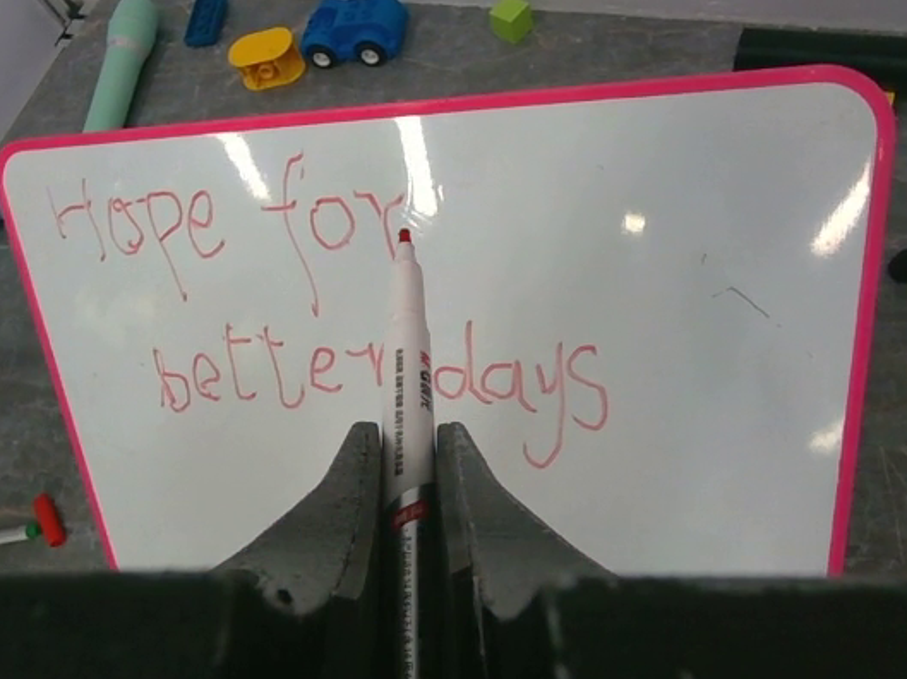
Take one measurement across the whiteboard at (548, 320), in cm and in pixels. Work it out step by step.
True span ≈ 41.6 cm
Opposite edges: (36, 320), (871, 320)
Span in pixels = 871 - 36 = 835 px
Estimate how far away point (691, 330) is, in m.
0.304
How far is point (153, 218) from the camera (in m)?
0.371
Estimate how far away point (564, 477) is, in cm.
34.9
